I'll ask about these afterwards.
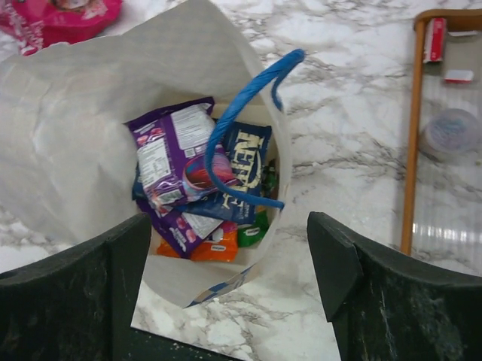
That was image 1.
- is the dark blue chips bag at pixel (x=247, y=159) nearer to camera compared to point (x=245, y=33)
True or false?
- True.
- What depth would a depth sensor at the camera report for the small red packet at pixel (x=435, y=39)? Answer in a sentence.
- The camera is 422 mm from the small red packet at pixel (x=435, y=39).
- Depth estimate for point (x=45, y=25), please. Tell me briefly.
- About 539 mm from the camera.
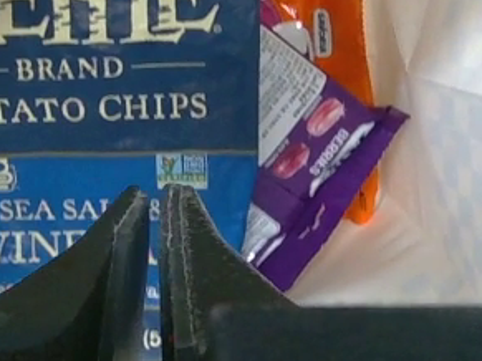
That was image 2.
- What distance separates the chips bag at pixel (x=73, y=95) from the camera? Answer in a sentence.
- The chips bag at pixel (x=73, y=95) sits about 246 mm away.
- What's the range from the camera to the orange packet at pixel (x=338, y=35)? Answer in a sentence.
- I'd say 290 mm.
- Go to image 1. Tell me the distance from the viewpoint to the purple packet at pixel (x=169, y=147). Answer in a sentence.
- I'd say 404 mm.
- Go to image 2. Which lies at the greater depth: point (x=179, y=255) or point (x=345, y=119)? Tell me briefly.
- Farther: point (x=345, y=119)
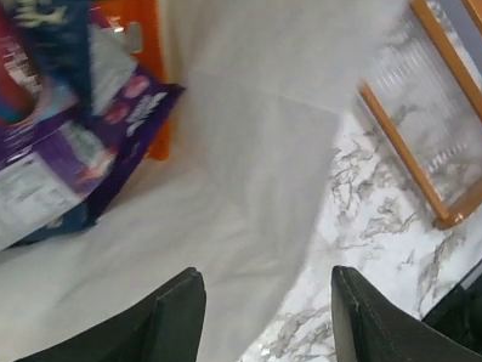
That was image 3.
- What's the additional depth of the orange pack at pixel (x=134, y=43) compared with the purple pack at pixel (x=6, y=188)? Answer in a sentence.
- I'd say 70 mm.
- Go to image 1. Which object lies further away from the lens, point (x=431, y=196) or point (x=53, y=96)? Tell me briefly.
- Probably point (x=431, y=196).
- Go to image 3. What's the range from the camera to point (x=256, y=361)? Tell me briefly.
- About 416 mm from the camera.
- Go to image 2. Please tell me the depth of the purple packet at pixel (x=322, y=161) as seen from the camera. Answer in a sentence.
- I'd say 291 mm.
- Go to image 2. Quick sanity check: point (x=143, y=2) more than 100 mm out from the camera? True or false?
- True.
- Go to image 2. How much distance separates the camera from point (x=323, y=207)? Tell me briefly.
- 302 mm, roughly.
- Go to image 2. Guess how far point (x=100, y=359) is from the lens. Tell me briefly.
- 82 mm from the camera.
